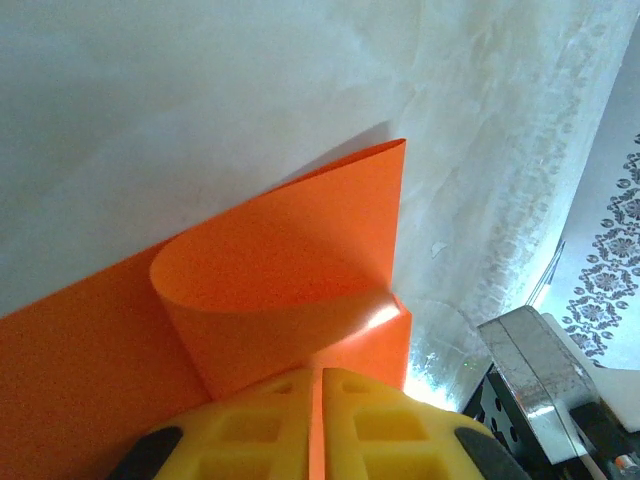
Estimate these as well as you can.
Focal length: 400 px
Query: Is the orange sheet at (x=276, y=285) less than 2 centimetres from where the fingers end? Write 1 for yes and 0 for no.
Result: 0
